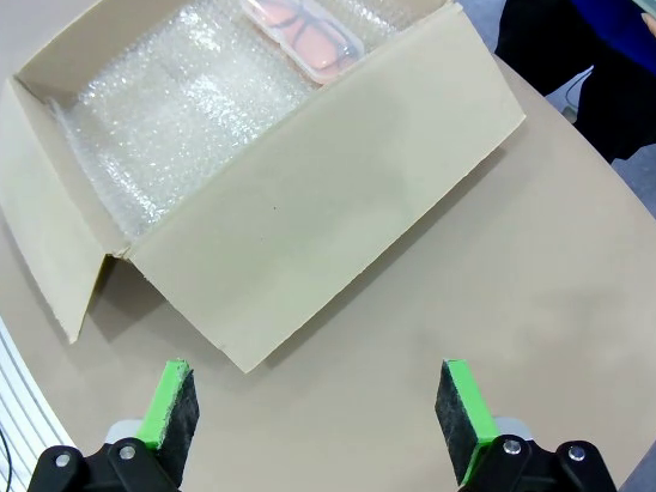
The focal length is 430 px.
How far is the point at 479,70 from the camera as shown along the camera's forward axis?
342 mm

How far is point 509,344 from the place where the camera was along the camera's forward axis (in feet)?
1.15

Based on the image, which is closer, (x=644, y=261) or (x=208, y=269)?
(x=208, y=269)

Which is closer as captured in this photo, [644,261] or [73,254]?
[73,254]

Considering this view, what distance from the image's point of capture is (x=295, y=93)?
0.41 m

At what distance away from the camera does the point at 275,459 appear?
1.098 feet

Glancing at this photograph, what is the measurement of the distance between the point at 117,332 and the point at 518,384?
1.199 feet

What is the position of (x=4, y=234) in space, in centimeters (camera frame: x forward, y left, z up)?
(39.7, 36.8, 1.7)

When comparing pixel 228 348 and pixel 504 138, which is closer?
pixel 228 348

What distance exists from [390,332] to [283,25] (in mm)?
320

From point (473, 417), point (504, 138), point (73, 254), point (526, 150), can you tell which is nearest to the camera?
point (473, 417)

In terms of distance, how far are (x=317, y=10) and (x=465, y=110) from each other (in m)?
0.19

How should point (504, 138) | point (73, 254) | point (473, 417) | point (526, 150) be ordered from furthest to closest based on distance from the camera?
1. point (526, 150)
2. point (504, 138)
3. point (73, 254)
4. point (473, 417)

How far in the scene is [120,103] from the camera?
417mm

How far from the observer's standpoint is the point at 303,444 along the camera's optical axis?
13.27 inches

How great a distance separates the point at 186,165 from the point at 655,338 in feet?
1.63

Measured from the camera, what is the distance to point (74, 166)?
0.34 m

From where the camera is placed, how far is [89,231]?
277 mm

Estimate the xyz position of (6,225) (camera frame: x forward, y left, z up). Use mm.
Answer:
(399, 367, 27)

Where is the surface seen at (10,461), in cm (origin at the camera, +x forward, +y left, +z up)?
(46.8, 48.4, -31.5)

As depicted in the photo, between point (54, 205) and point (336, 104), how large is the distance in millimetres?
234

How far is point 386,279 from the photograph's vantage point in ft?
1.21

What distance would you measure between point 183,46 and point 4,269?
31.9 cm
